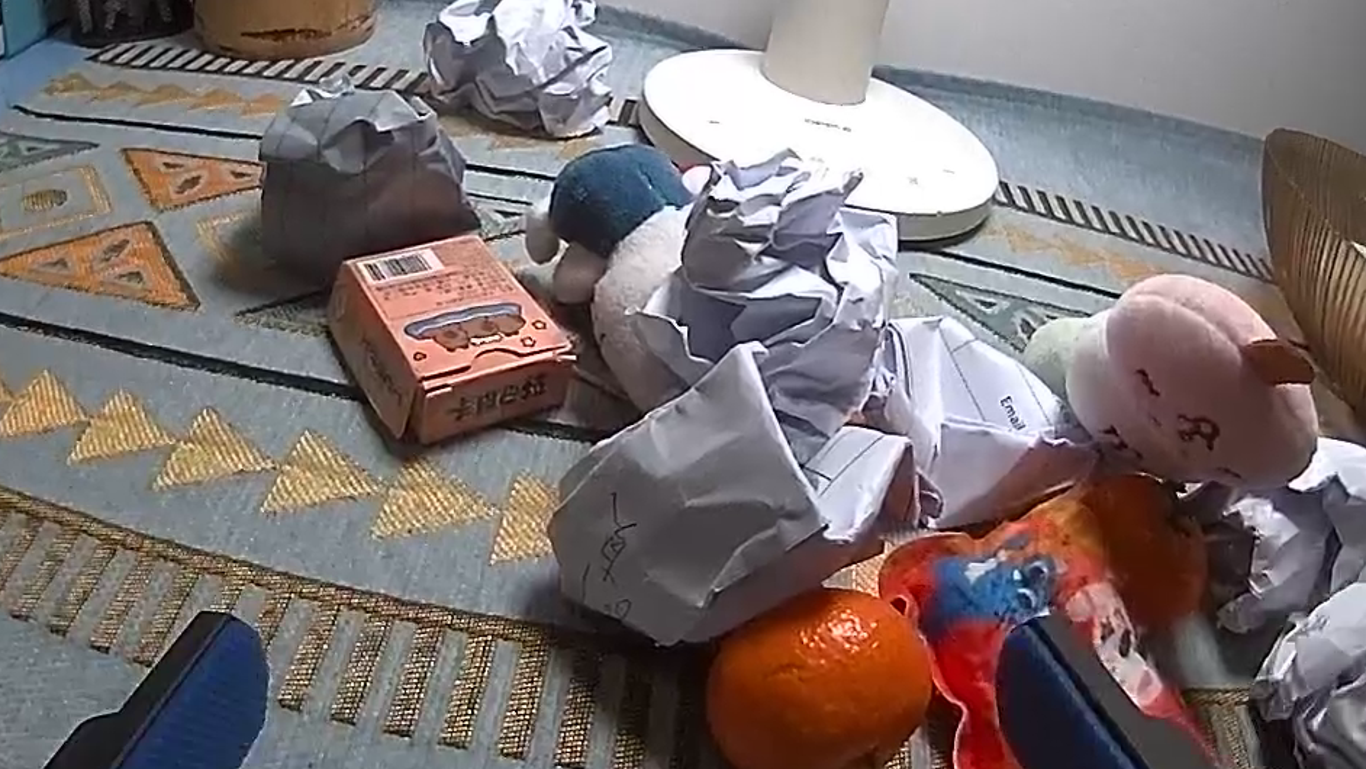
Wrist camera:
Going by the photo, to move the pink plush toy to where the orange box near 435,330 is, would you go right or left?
left
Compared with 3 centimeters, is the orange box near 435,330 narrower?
no
